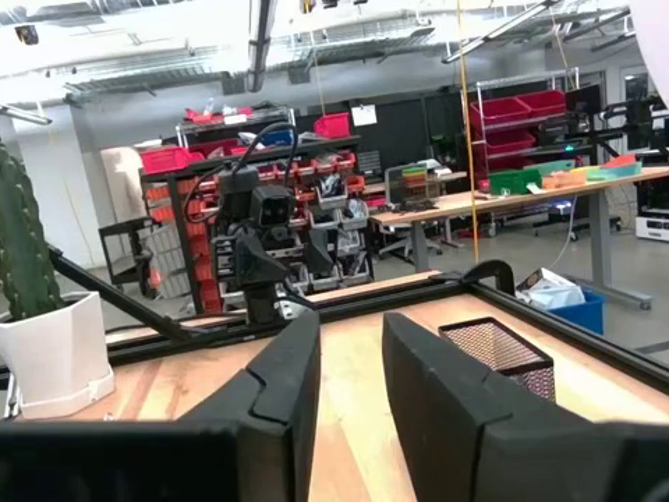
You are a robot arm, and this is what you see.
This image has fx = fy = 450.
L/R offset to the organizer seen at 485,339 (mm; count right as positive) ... 151
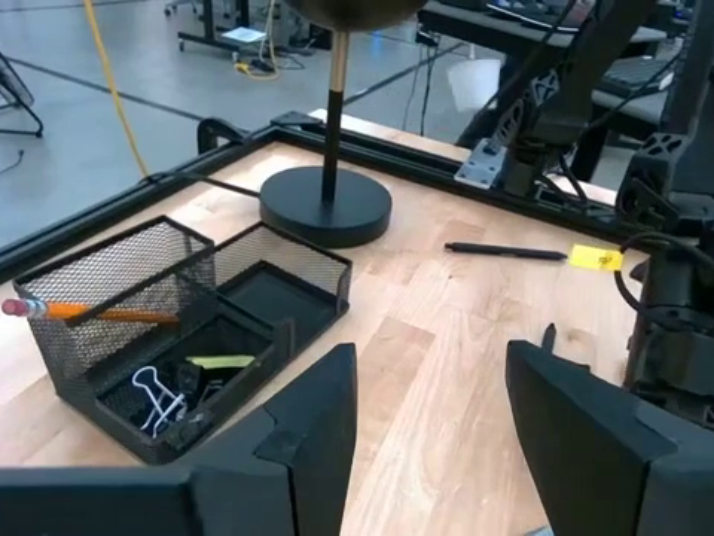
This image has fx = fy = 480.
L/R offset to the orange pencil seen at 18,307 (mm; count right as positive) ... -180
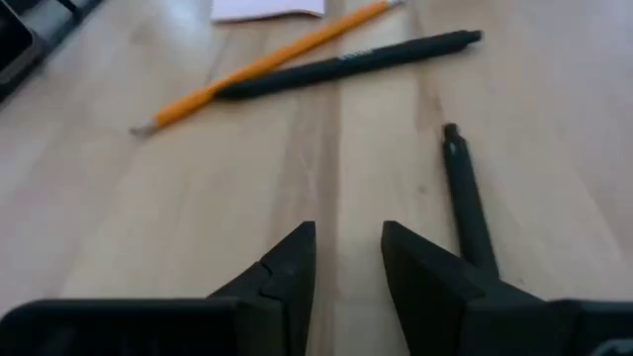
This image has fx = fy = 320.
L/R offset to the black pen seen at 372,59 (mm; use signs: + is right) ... 16
